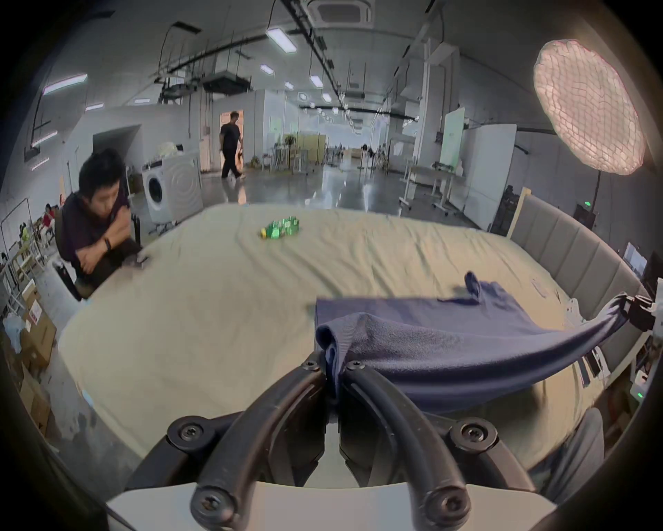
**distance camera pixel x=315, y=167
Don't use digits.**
Five hundred eighty-nine centimetres

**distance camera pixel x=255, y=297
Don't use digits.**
Forty-four centimetres

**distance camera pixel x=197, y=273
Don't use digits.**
Forty-nine centimetres

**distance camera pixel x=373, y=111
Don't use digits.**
Five hundred forty-one centimetres

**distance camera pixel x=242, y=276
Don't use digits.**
Fifty centimetres

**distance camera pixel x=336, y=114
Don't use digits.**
Five hundred seventy-one centimetres

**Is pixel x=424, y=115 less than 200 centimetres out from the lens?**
No

